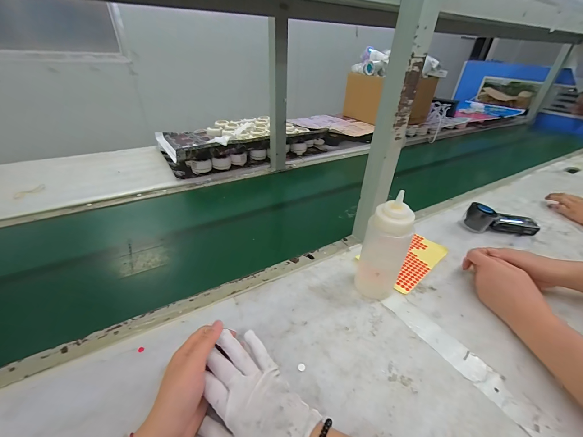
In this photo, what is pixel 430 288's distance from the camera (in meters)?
0.474

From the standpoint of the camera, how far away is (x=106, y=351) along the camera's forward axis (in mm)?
357

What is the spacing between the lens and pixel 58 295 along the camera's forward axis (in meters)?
0.552

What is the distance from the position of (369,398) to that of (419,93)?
1.378m

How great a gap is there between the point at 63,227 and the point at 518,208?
1.312 m

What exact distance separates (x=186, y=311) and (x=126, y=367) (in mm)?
104

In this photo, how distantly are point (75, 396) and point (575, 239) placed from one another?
101.3 centimetres

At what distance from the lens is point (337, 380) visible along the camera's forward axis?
1.110 feet

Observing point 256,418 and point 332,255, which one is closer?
point 256,418

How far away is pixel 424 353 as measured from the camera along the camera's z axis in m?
0.372

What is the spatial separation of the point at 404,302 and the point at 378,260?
0.100 m

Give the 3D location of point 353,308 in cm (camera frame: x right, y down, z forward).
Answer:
(10.5, 15.1, 43.1)

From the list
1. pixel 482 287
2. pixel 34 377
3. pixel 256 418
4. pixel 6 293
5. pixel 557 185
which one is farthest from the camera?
pixel 557 185

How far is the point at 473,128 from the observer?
1582mm

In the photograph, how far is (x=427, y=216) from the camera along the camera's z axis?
68.8 cm

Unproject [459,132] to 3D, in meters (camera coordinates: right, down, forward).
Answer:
(0.989, -0.508, 1.511)

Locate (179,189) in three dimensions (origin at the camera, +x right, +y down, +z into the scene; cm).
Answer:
(-34.5, -9.0, 79.4)

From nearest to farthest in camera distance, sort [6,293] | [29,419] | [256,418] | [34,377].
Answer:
[256,418], [29,419], [34,377], [6,293]

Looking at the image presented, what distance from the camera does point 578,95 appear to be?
1823 mm

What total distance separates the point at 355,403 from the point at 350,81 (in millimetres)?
1451

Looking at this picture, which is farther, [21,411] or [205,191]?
[205,191]

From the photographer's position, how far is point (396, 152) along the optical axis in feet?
1.574

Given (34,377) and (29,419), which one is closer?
(29,419)
